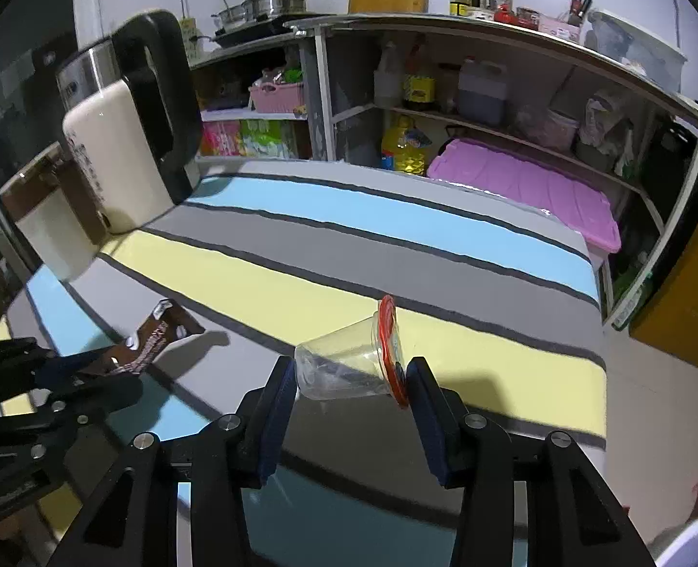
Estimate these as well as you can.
The straight-line distance between point (340, 143) and the purple bin at pixel (526, 189) is sixty centimetres.
Measured from the camera, point (333, 468) is eleven centimetres away.
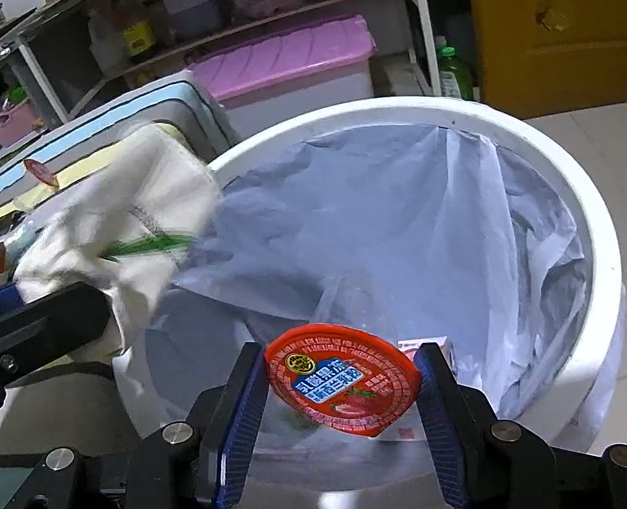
The straight-line distance between point (598, 342) and the red round foil-lidded jelly cup at pixel (342, 378) is nine centimetres.
Measured from the camera, point (598, 342) is eleven centimetres away.
